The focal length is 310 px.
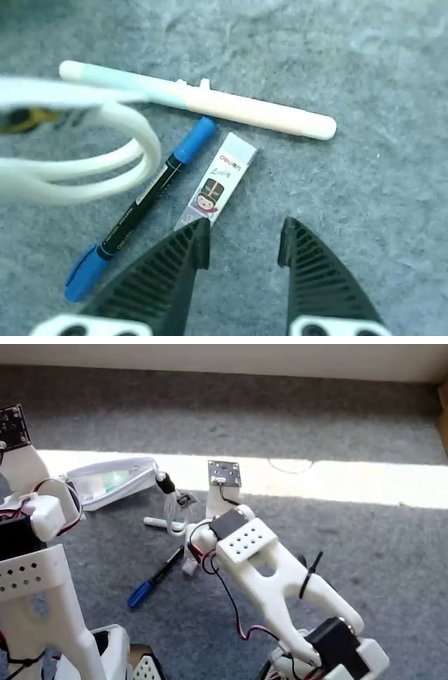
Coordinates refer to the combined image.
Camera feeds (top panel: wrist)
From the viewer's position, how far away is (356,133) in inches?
6.09

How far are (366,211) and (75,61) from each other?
0.576 feet

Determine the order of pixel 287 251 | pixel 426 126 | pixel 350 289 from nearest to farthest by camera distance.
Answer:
pixel 350 289, pixel 287 251, pixel 426 126

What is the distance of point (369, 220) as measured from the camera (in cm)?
16.2

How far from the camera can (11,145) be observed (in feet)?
0.633

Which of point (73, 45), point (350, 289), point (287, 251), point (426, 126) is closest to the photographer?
point (350, 289)

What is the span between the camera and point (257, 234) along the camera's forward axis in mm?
175

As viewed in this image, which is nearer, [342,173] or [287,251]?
[287,251]

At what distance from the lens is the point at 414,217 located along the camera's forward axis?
0.519 feet

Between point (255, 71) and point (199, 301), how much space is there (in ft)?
0.448

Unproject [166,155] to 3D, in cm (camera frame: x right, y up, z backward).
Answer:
(-3.7, 0.7, -17.7)

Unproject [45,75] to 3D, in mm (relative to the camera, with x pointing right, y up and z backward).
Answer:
(-105, 52, -180)

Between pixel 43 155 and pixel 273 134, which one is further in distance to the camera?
pixel 43 155

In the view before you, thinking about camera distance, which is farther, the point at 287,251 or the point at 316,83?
the point at 316,83

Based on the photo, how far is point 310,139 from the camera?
0.159 metres

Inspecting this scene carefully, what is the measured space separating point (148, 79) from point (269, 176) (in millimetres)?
80

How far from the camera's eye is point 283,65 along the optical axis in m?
0.155

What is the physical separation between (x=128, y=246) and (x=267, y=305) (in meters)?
0.090

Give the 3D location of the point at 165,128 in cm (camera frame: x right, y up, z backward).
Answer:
(-3.6, 2.2, -17.3)

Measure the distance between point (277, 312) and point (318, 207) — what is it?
6.8 centimetres

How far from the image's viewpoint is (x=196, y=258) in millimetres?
116

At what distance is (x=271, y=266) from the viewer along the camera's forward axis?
17.8 centimetres

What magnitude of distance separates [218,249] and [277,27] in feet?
0.401
